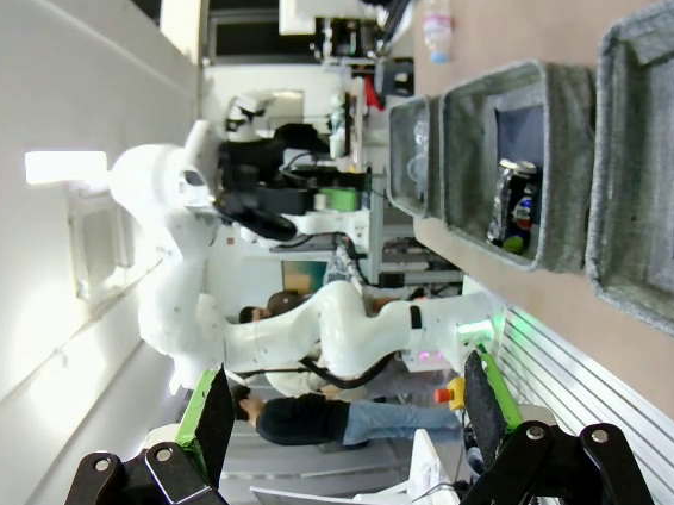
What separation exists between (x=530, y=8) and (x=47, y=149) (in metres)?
2.537

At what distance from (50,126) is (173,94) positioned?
2.758 metres

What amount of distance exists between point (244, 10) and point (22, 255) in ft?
15.554

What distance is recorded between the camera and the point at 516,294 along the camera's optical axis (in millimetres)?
592

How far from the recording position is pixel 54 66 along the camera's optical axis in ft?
6.842

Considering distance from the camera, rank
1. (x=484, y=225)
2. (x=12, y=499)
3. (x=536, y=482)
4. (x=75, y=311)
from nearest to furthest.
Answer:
(x=536, y=482) < (x=484, y=225) < (x=12, y=499) < (x=75, y=311)

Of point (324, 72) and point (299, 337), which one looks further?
point (324, 72)

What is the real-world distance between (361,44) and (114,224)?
308.2cm

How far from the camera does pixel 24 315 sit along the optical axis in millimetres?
1822

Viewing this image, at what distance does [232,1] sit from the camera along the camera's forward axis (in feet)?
16.978

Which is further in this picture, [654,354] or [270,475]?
[270,475]

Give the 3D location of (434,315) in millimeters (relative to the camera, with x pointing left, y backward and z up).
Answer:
(-217, -955, -140)

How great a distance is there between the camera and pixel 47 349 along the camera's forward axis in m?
2.002

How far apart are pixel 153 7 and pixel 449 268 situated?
471.7 cm

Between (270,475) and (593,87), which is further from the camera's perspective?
(270,475)

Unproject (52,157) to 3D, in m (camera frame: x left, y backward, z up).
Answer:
(1.686, -2.170, 0.568)

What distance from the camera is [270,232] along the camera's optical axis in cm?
52.2

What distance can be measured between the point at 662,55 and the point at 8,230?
7.875 feet

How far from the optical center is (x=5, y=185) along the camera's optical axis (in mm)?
1704

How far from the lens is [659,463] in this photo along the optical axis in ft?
1.331

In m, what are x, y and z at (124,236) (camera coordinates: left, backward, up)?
(1.716, -3.245, 0.133)

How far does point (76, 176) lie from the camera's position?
2469 millimetres

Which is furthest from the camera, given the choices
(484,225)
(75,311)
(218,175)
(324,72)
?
(324,72)
